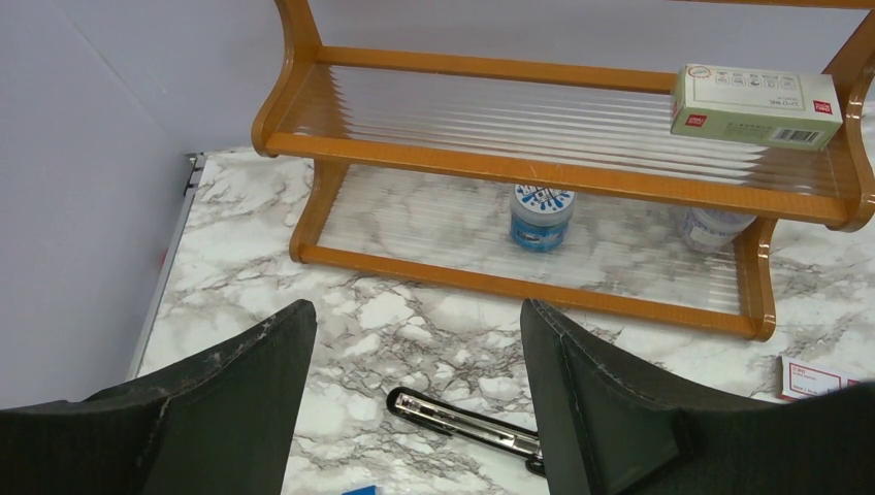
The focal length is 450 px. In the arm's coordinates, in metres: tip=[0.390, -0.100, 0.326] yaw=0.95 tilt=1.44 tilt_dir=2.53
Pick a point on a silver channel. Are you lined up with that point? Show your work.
Silver channel: pixel (454, 422)
Where the gripper would land, going straight down: (453, 452)
Gap right in the image ≈ 0.002 m
Gap up in the image ≈ 0.021 m
Image right, in the arm's axes = (cos(yaw), sin(yaw)) = (cos(0.95), sin(0.95)) = (0.582, 0.813)
Image up, in the arm's axes = (-sin(yaw), cos(yaw)) = (-0.813, 0.582)
Move = gap right × image right + gap up × image up = 0.002 × (0.582, 0.813) + 0.021 × (-0.813, 0.582) = (-0.016, 0.014) m
Target = tip + move = (0.390, -0.100) + (-0.016, 0.014) = (0.374, -0.086) m
Distance to move = √((-0.016)² + 0.014²) = 0.021 m
Lined up (within 0.02 m)? 0.021 ≥ 0.02, so no
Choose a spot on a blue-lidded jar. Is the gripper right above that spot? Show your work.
Blue-lidded jar: pixel (542, 206)
Where the gripper would land, going straight down: (453, 452)
Gap right in the image ≈ 0.094 m
Gap up in the image ≈ 0.207 m
Image right, in the arm's axes = (cos(yaw), sin(yaw)) = (cos(0.95), sin(0.95)) = (0.582, 0.813)
Image up, in the arm's axes = (-sin(yaw), cos(yaw)) = (-0.813, 0.582)
Move = gap right × image right + gap up × image up = 0.094 × (0.582, 0.813) + 0.207 × (-0.813, 0.582) = (-0.114, 0.197) m
Target = tip + move = (0.390, -0.100) + (-0.114, 0.197) = (0.276, 0.097) m
Distance to move = √((-0.114)² + 0.197²) = 0.228 m
Lined up (within 0.02 m)? 0.228 ≥ 0.02, so no
